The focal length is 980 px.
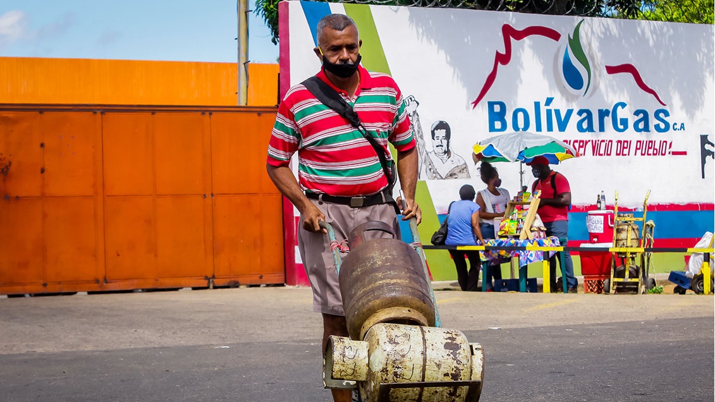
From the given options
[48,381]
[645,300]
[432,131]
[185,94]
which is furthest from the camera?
[185,94]

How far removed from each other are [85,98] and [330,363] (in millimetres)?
27715

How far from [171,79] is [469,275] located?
66.2ft

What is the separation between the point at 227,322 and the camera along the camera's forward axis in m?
9.81

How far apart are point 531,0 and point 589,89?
1.62 m

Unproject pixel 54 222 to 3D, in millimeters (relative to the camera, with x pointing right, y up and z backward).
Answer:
(-3944, -284, -12742)

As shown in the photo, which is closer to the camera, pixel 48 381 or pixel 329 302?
pixel 329 302

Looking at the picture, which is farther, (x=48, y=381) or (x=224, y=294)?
(x=224, y=294)

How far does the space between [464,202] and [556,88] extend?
2.71m

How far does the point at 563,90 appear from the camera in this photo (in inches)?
573

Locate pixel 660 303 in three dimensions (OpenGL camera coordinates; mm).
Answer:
(3395, -1145, -10969)

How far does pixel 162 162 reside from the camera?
13055mm

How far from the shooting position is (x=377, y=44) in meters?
13.6

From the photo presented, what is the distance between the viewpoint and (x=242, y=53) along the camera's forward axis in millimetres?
19156

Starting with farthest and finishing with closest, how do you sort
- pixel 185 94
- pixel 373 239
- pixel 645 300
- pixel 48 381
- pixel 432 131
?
1. pixel 185 94
2. pixel 432 131
3. pixel 645 300
4. pixel 48 381
5. pixel 373 239

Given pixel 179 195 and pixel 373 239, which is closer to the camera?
pixel 373 239

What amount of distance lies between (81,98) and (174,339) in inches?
898

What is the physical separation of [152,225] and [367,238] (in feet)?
29.8

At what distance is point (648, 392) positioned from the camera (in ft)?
18.8

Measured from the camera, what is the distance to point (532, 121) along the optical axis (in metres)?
14.3

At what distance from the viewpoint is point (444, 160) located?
13.9m

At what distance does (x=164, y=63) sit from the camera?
3119cm

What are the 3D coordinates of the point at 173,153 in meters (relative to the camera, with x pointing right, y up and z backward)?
(-2.46, 0.63, -13.07)
